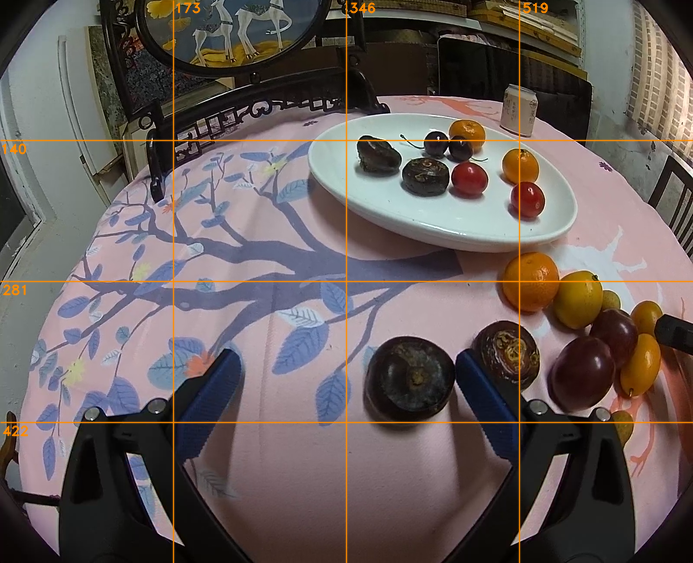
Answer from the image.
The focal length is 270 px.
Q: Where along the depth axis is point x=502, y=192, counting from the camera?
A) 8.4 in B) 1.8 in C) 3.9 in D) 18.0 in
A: A
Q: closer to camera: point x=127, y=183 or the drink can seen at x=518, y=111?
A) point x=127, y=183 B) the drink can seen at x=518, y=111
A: B
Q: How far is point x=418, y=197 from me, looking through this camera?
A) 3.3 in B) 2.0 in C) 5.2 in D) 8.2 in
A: D
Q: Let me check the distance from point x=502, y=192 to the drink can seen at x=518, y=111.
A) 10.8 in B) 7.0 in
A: A
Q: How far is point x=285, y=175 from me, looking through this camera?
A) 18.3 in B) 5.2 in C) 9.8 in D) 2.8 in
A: C
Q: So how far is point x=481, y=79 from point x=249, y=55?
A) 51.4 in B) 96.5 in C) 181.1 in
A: B
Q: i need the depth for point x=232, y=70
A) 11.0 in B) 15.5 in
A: A
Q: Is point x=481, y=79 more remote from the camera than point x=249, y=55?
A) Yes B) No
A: A
